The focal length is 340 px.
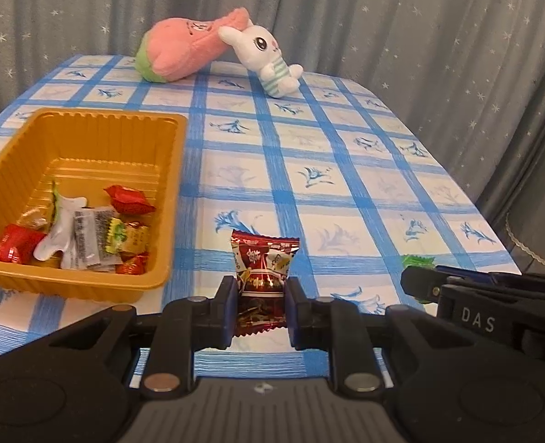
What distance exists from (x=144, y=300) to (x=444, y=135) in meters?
1.238

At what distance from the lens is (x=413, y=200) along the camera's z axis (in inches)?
19.28

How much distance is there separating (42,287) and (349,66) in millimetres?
963

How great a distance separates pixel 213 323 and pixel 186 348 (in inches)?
0.87

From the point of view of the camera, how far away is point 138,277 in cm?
22.3

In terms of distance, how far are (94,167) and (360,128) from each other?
0.481m

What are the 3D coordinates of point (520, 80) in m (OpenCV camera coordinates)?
(0.911, -0.493, 0.923)

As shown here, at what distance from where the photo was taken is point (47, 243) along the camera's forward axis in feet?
0.866

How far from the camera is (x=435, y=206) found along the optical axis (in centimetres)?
49.2

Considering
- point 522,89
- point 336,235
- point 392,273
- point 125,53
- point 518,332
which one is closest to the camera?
point 518,332

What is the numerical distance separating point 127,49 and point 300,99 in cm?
50.5

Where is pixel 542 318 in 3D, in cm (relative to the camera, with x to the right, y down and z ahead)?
(10.7, 4.0, 10.0)

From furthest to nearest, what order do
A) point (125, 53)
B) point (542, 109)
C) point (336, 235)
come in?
point (542, 109)
point (125, 53)
point (336, 235)

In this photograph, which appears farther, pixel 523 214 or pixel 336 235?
pixel 523 214

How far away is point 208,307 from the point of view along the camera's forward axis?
0.103 m

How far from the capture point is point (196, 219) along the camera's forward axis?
37.3cm

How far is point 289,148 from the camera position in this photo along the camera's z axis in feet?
1.728

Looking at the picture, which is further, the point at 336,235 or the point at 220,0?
the point at 220,0

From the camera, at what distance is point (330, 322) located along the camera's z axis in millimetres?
94

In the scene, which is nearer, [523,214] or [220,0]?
[220,0]

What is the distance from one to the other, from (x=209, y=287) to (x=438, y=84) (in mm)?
1105

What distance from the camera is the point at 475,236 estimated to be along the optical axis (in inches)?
17.72

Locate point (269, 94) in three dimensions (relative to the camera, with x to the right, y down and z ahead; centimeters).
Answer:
(-0.5, -25.7, 66.4)
